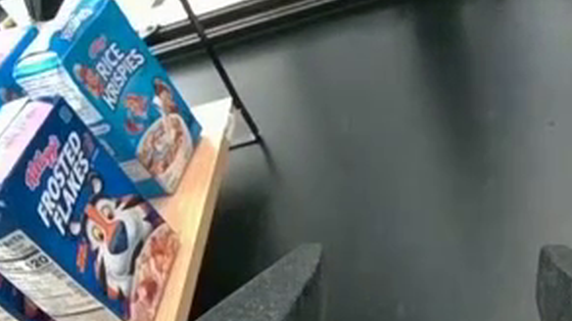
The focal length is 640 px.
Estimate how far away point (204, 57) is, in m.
0.685
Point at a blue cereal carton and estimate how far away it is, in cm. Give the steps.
Position in the image: (42, 204)
Edges: (17, 286), (119, 167)
Size in the image = sqrt((119 - 17)^2 + (286 - 167)^2) = 157 px
Real size ≈ 7.7 cm
Distance = focal length * real size / size in the image = 640 * 7.7 / 157 = 31.4 cm
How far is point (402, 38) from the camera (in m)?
0.589
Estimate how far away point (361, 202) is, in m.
0.442
